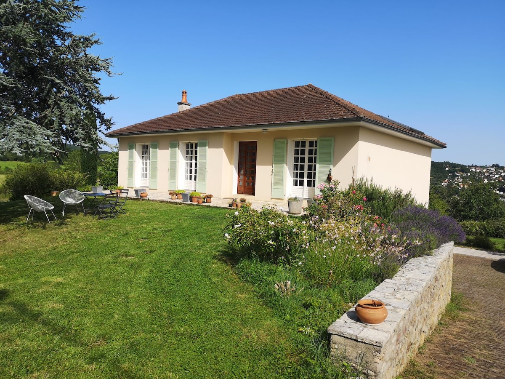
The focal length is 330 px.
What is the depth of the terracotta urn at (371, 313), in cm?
311.7
